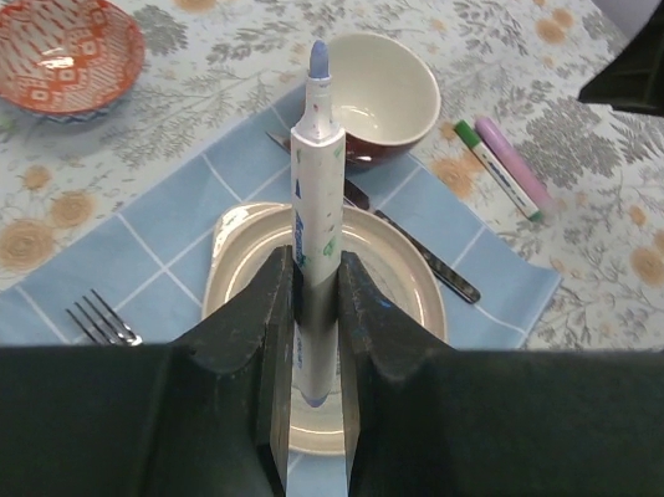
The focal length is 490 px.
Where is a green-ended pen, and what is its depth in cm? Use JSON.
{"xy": [464, 131], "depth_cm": 48.9}
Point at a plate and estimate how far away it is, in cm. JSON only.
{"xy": [249, 230], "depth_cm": 37.2}
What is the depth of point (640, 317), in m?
0.454
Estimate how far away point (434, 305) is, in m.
0.384
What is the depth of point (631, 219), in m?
0.503
